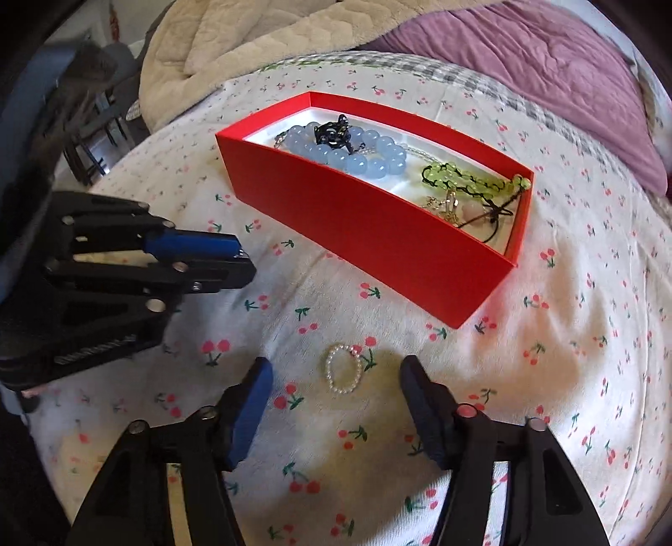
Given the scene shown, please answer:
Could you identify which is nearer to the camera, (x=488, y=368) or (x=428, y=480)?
(x=428, y=480)

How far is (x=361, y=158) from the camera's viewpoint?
0.124m

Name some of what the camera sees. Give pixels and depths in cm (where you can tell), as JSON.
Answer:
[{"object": "green bead bracelet", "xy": [457, 177]}, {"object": "red box", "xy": [378, 251], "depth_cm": 11.7}, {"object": "pearl ring", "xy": [328, 370]}, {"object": "blue bead bracelet", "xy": [378, 161]}, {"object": "cream quilt", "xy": [251, 38]}]

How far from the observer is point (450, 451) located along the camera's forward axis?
6.1 cm

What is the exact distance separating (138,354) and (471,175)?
221 millimetres

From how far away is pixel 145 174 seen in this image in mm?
224

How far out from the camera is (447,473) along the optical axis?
7.9cm

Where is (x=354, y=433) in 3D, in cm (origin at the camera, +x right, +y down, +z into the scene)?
(0.8, 5.8, 9.9)

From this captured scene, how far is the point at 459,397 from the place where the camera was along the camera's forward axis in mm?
100

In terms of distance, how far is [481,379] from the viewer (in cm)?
10.3

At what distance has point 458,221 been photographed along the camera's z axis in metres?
0.111

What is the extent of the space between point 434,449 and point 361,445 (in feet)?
0.121

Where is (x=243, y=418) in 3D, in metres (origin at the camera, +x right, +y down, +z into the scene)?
(-0.031, 0.042, 0.076)

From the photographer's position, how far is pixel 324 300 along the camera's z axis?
12.9 cm

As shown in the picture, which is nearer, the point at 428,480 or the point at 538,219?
the point at 428,480

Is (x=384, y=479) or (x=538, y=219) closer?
(x=384, y=479)

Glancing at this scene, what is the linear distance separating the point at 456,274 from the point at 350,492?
99 millimetres

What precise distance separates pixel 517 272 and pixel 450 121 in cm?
20.3
